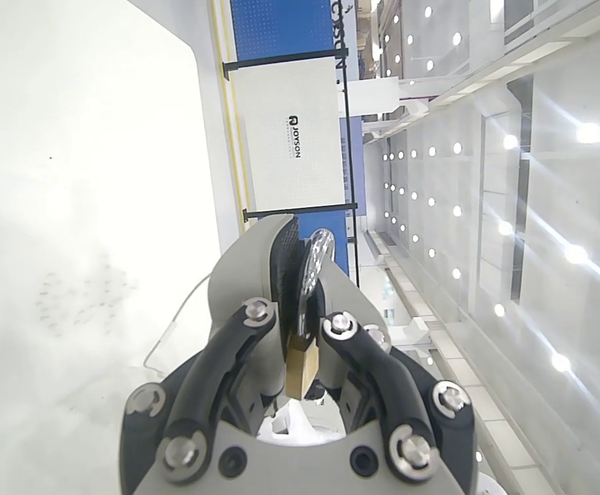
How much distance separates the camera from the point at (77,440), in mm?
I'd say 302 millimeters.
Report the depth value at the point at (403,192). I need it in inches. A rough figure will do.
About 369 inches.
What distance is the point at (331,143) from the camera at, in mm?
The camera is 3018 millimeters from the point at (331,143).
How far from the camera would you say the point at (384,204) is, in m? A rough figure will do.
I'd say 9.57 meters.
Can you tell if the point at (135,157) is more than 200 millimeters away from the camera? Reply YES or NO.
YES.
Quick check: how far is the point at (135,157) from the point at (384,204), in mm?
Estimated: 9664 millimeters.
